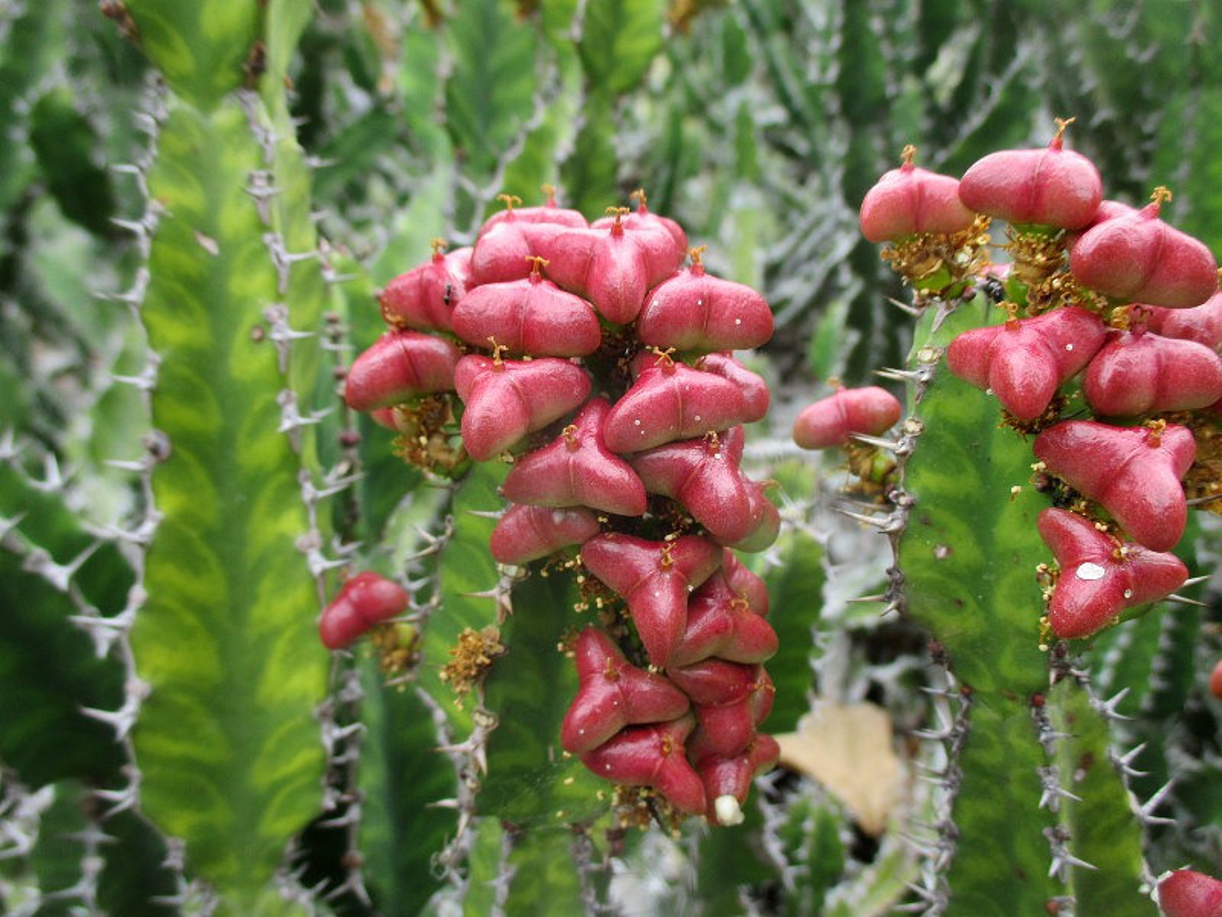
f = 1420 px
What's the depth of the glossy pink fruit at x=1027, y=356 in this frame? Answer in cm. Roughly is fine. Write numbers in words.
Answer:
sixteen centimetres
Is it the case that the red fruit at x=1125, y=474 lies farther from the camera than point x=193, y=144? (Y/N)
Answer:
N
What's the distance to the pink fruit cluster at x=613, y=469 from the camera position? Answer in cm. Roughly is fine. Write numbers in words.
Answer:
sixteen centimetres
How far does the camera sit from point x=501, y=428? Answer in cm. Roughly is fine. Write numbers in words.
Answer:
sixteen centimetres
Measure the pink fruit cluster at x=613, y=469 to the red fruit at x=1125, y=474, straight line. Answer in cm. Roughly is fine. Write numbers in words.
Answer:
six centimetres
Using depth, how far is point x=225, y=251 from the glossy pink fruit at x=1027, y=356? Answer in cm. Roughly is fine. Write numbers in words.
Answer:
twelve centimetres
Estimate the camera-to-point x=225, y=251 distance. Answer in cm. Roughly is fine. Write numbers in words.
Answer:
twenty-one centimetres
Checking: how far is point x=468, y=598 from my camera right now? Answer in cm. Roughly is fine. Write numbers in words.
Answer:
twenty-one centimetres
